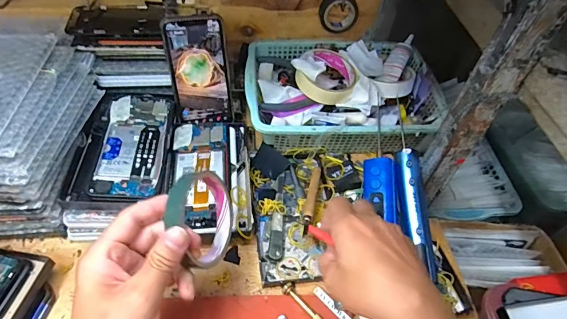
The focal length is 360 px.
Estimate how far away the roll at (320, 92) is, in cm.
53.1
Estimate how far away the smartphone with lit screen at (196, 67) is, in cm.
48.1
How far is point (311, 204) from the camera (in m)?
0.433
